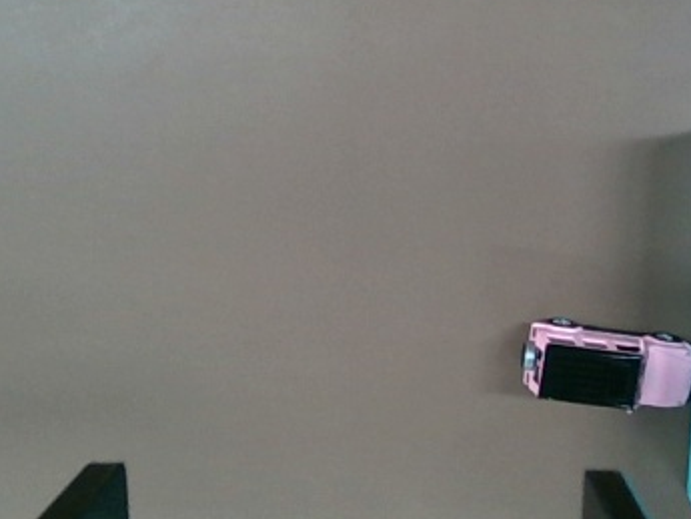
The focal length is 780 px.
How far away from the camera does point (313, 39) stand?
569 millimetres

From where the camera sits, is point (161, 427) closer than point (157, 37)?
No

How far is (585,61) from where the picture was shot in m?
0.549

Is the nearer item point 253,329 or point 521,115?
point 521,115

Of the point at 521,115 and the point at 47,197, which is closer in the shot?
the point at 521,115

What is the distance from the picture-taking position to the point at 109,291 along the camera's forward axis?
63.1cm

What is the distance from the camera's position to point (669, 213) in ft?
1.855

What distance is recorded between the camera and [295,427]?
25.10 inches

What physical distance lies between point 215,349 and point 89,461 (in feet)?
0.479

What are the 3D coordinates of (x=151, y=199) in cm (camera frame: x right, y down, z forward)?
(-14.9, -4.7, 61.1)

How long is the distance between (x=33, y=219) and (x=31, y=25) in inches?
5.87

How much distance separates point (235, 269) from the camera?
61.5 centimetres

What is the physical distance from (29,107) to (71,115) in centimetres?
3.3

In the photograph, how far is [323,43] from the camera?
569 millimetres

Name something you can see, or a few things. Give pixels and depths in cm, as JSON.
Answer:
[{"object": "jeep", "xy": [607, 367], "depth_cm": 54.6}]

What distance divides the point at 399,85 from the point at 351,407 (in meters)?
0.256

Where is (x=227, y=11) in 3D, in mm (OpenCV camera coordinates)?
(-87, -185, 572)

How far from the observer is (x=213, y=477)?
65.5 centimetres
